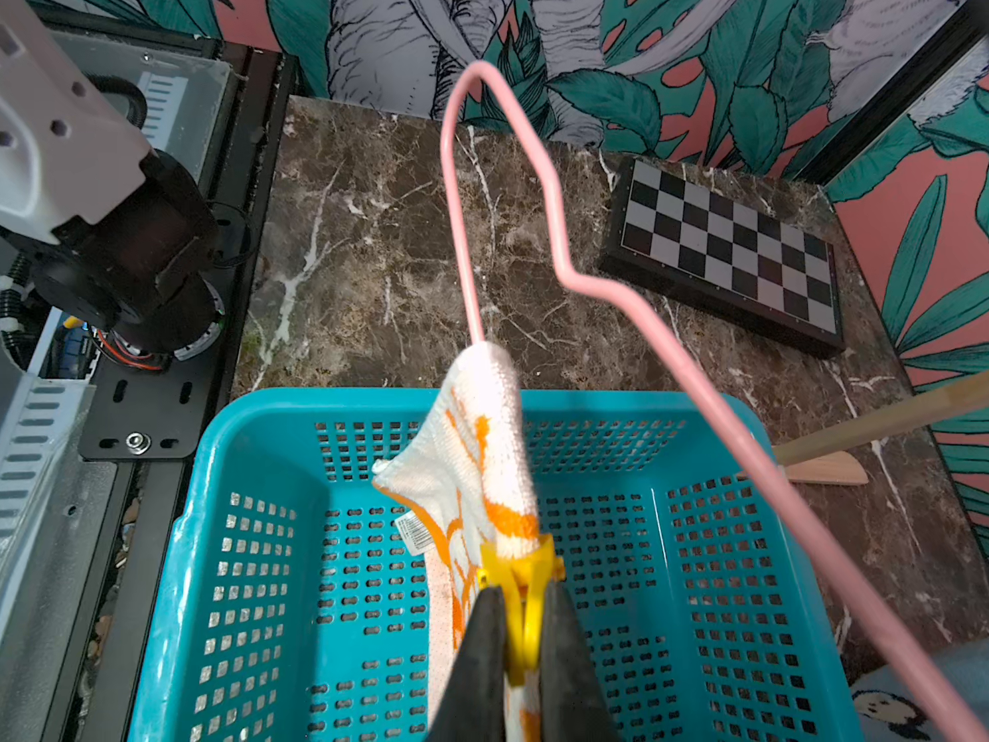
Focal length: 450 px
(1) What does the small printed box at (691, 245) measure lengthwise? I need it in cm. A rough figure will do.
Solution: close to 27 cm
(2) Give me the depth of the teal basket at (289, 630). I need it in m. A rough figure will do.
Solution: Maybe 0.27 m.
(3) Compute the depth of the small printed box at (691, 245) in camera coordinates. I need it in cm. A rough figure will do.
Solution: The small printed box at (691, 245) sits about 48 cm away.
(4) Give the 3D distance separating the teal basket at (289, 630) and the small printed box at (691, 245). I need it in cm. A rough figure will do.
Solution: Just about 47 cm.
